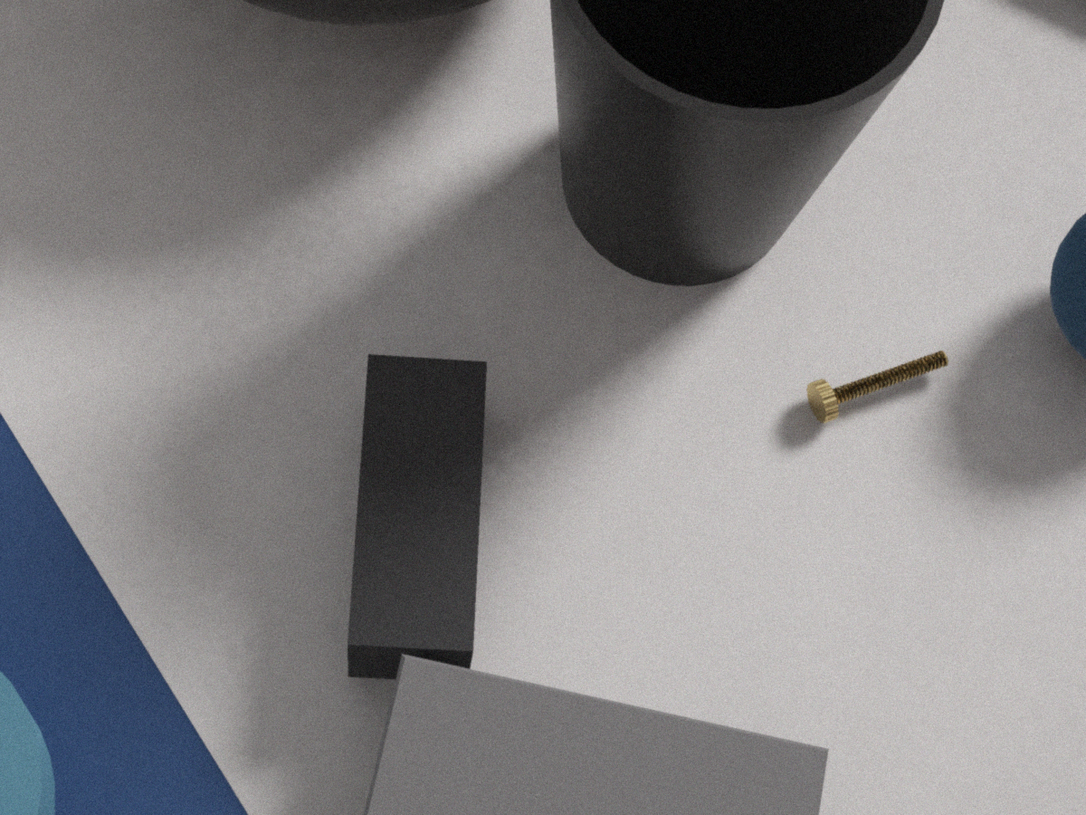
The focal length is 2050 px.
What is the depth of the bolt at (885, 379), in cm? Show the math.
Physical span ≈ 3.4 cm
Opposite edges: (810, 405), (946, 359)
Span in the image = sqrt((946 - 810)^2 + (405 - 359)^2) = 144 px
Depth = focal length * physical span / span in the image = 2050 * 3.4 / 144 = 48.4 cm
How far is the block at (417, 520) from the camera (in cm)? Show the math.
Physical span ≈ 6.4 cm
Opposite edges: (409, 655), (428, 357)
Span in the image = sqrt((428 - 409)^2 + (655 - 357)^2) = 299 px
Depth = focal length * physical span / span in the image = 2050 * 6.4 / 299 = 43.9 cm
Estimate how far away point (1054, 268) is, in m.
0.459
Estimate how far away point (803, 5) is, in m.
0.452
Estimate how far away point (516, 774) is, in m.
0.399
